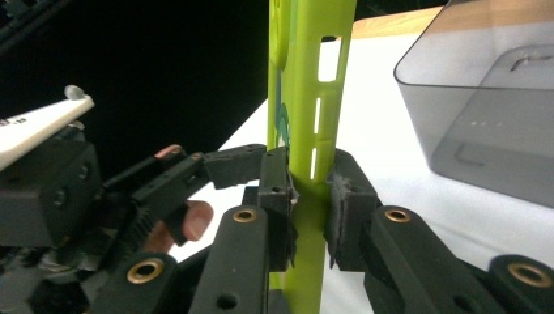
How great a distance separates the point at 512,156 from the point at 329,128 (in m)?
0.149

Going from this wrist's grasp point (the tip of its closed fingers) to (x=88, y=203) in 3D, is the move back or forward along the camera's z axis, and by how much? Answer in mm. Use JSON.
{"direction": "forward", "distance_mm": 29}

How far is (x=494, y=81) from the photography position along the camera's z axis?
0.860 feet

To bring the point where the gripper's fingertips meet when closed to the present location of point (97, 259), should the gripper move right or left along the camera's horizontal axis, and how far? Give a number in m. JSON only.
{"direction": "left", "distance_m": 0.084}

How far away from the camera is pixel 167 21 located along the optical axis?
0.798m

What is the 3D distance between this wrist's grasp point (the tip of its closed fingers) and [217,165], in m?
0.074

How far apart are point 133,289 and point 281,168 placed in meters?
0.051

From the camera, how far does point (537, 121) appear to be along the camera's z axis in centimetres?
13.8

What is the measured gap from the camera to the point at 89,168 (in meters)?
0.141

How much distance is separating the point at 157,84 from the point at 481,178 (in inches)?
32.06

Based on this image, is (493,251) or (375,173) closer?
(493,251)

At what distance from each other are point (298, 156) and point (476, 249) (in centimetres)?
17.3

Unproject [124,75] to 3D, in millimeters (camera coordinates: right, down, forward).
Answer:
(-411, -220, 766)

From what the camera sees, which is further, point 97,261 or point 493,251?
point 493,251

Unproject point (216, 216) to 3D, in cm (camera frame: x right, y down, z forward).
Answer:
(-7.6, 7.5, 35.7)

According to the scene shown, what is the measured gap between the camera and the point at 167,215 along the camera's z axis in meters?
0.165

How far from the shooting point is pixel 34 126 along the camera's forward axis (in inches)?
4.76

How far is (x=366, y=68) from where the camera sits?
39.2cm

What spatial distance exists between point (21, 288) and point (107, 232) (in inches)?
1.33

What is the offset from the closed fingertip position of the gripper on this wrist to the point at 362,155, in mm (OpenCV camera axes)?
(80, -8, 181)

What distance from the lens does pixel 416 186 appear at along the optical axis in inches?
9.38

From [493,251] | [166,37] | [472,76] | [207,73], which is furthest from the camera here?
[207,73]

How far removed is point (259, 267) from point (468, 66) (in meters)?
0.279

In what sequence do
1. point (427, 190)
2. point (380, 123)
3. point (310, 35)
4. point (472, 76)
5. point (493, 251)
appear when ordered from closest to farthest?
point (310, 35) < point (493, 251) < point (427, 190) < point (472, 76) < point (380, 123)

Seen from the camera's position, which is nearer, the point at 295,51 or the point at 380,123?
the point at 295,51

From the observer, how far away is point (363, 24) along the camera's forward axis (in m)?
0.518

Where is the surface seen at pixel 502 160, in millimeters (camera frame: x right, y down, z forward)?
(138, 2, 172)
